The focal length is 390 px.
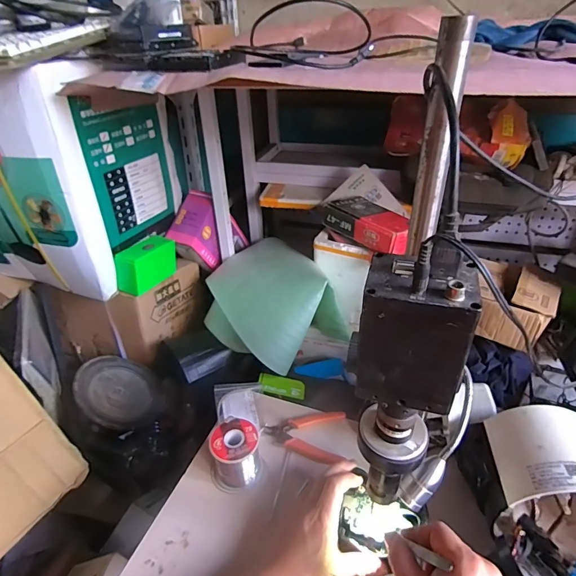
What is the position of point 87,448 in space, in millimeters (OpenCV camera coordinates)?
(-464, 373, 905)

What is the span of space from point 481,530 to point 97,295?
874 mm

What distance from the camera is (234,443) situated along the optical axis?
19.77 inches

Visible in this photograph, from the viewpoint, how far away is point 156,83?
2.118ft

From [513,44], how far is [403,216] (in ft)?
1.424

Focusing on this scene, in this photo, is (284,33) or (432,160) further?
(284,33)

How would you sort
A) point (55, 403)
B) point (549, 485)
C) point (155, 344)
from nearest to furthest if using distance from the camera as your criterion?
point (549, 485), point (55, 403), point (155, 344)

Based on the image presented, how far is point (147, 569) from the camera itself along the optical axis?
445mm

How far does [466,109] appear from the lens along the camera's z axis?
92.2 cm

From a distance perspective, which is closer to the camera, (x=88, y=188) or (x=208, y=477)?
(x=208, y=477)

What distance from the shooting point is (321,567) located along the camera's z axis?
393 mm

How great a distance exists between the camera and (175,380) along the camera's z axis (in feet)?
3.441

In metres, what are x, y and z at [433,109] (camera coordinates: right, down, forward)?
(0.114, -0.140, 0.306)

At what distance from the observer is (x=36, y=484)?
637mm

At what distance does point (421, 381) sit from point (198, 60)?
0.624 meters

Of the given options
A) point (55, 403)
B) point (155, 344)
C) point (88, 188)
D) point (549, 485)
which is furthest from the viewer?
point (155, 344)

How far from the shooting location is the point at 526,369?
95.5cm

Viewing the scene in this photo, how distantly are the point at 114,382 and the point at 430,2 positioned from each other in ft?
4.361

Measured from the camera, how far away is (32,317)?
37.36 inches

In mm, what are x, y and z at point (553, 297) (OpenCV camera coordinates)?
(627, 23, 923)

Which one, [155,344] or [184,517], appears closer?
[184,517]

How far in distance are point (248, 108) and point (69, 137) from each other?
513 mm

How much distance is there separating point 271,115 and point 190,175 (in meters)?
0.380
